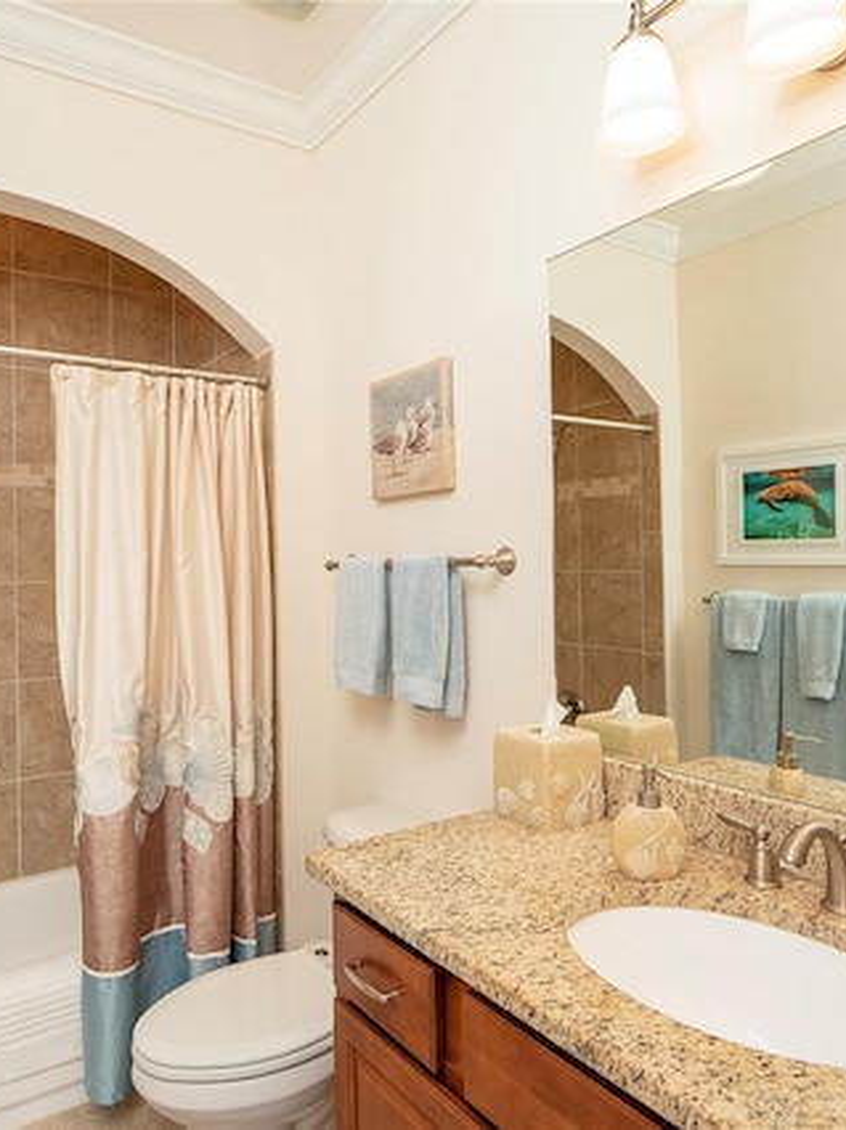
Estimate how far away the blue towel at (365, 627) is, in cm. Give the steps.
Opposite edges: (361, 557), (362, 695)
True size ≈ 34.0 cm
Apparent size = √((362 − 361)² + (695 − 557)²) = 138 px
Focal length ≈ 740 px
Depth = focal length × true size ÷ apparent size = 740 × 34.0 ÷ 138 = 182.3 cm
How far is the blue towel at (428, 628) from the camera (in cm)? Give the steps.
Opposite edges: (426, 556), (430, 711)
True size ≈ 34.3 cm
Apparent size = √((430 − 426)² + (711 − 556)²) = 155 px
Depth = focal length × true size ÷ apparent size = 740 × 34.3 ÷ 155 = 163.8 cm
